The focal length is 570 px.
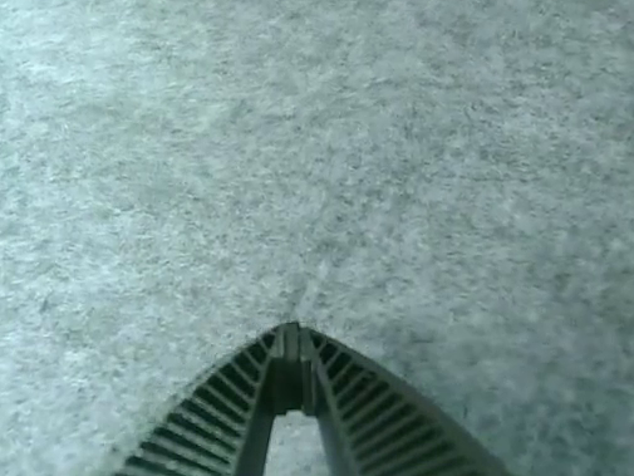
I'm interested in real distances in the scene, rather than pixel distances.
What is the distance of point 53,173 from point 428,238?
0.143m

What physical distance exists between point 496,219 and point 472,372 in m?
0.057

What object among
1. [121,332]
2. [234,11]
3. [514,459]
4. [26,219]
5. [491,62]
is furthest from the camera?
[234,11]

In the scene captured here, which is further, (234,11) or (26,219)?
(234,11)

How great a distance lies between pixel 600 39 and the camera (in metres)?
0.240

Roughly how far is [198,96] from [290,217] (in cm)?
7.1

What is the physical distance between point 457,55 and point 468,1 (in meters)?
0.034

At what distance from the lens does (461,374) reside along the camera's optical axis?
6.84 inches

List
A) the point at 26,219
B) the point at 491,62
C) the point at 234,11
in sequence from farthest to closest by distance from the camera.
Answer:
1. the point at 234,11
2. the point at 491,62
3. the point at 26,219

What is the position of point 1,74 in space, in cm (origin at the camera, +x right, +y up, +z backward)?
(-13.4, 7.0, -24.7)

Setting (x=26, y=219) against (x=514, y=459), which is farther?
(x=26, y=219)

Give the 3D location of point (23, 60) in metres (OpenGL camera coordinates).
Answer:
(-0.127, 0.077, -0.251)

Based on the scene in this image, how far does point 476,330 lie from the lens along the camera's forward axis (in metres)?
0.180

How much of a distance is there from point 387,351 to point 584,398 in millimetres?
60

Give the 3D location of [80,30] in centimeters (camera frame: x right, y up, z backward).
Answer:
(-10.5, 9.2, -25.8)

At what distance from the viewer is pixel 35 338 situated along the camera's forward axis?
0.188 m

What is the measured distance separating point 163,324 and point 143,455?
0.103 metres

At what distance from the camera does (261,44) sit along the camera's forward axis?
248 millimetres

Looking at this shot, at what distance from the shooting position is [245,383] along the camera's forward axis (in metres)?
0.106

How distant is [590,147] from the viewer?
0.213 m

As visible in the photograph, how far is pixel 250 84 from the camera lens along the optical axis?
0.777ft

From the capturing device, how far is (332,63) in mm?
240
